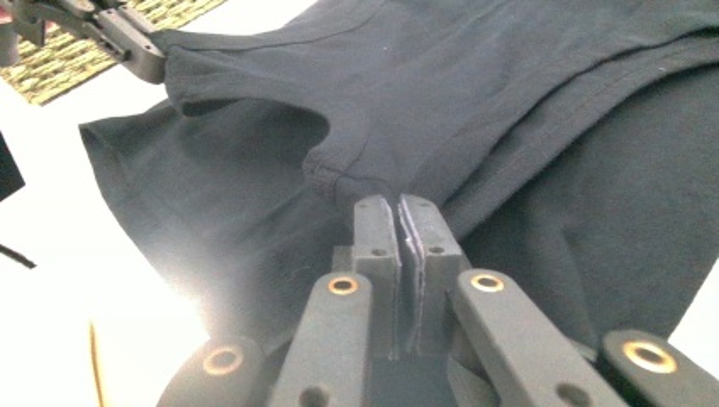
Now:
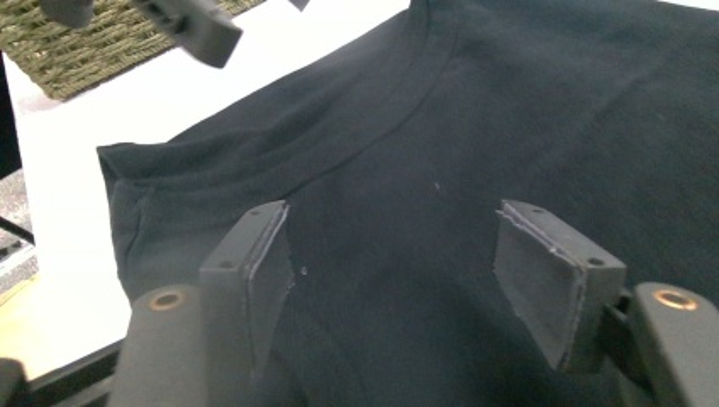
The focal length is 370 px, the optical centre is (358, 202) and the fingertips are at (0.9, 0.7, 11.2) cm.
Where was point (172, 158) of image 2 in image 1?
[137, 122]
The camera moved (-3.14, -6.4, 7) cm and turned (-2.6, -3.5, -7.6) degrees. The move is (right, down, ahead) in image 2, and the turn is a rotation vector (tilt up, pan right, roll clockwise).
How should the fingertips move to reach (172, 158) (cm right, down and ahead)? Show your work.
In image 1: (137, 122)
Lens distortion: small
With the camera's turn undone = (137, 122) rotated by (2.6, 3.5, 7.6) degrees = (177, 81)
Parallax in y = 81 − 158 = -77 px
Pixels from centre = 81 − 202 = -121 px
Depth = (focal length × move down − pixels from centre × move ahead) ÷ parallax = (370 × (-6.4) − (-121) × 7) ÷ (-77) = (-2368 − (-847)) ÷ (-77) = -1521 ÷ (-77) = 19.8 cm
Right of the camera = (x − centre x) × depth ÷ focal length = (172 − 358) × 19.8 ÷ 370 = -10.0 cm
Down from the camera = (y − centre y) × depth ÷ focal length = (158 − 202) × 19.8 ÷ 370 = -2.4 cm
Offset = (right, down, depth) − fingertips = (-10.0, -2.4, 19.8) − (0.9, 0.7, 11.2) = (-10.9, -3.1, 8.6) cm
Between the fingers? no
